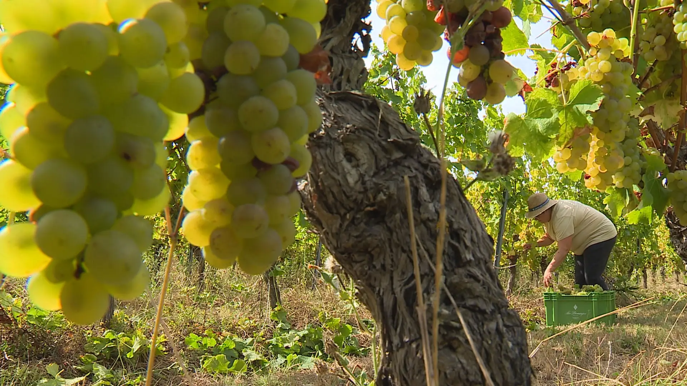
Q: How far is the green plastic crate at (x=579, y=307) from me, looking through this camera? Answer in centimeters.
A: 470.2 centimeters
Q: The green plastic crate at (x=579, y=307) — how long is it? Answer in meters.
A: 0.509 meters
